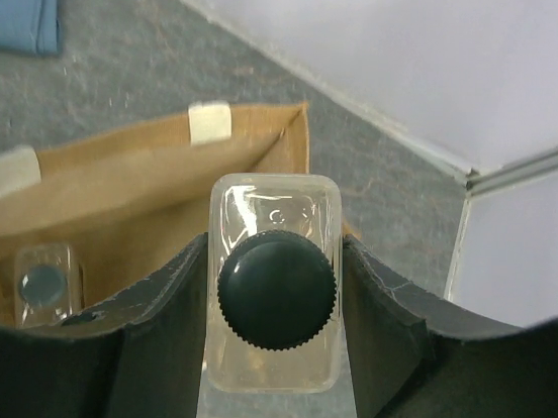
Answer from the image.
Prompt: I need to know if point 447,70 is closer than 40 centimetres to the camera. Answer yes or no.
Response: No

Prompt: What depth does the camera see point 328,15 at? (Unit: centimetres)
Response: Around 59.3 centimetres.

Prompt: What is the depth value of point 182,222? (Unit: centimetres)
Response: Depth: 55.8 centimetres.

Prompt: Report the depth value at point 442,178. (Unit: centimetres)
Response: Estimated at 77.1 centimetres.

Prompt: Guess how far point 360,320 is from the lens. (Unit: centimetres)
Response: Maybe 10.2 centimetres.

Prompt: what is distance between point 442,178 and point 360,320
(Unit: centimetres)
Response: Best guess: 73.9 centimetres.

